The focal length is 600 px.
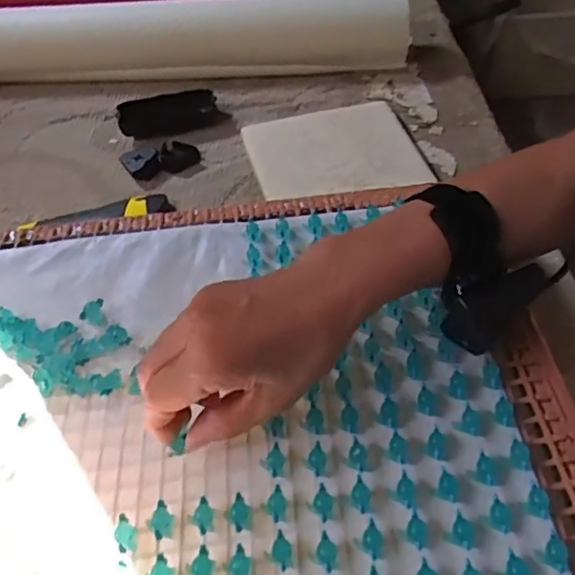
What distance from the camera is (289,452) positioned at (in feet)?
1.22

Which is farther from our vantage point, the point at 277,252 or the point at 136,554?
the point at 277,252

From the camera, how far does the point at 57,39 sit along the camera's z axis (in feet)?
2.27

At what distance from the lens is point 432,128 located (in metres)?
0.64

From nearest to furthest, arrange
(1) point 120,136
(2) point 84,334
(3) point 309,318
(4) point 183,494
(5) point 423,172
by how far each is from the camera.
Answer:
(3) point 309,318, (4) point 183,494, (2) point 84,334, (5) point 423,172, (1) point 120,136

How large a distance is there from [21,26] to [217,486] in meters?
0.59

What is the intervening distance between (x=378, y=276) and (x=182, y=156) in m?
0.37

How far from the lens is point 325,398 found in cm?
38.6

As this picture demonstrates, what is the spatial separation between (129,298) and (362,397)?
0.615ft

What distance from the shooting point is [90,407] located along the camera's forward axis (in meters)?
0.40

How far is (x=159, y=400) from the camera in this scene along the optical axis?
31.6cm

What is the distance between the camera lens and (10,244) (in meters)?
0.49

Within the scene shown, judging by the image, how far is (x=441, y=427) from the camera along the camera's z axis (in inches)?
14.52

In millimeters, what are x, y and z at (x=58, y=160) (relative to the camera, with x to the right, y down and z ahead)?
(-247, -139, 651)

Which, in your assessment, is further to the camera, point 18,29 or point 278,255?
point 18,29

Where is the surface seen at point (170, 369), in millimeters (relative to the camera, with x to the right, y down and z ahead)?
(-59, 41, 315)

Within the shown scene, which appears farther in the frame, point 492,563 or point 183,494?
point 183,494

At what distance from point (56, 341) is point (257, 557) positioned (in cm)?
19.9

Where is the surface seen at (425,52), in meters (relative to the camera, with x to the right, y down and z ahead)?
(0.178, -0.304, 0.740)

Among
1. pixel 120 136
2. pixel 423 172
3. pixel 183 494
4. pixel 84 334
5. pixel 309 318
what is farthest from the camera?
pixel 120 136

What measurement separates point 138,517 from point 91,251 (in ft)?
0.69

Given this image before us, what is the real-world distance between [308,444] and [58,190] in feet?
1.31

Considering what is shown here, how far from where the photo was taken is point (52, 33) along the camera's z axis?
689 mm
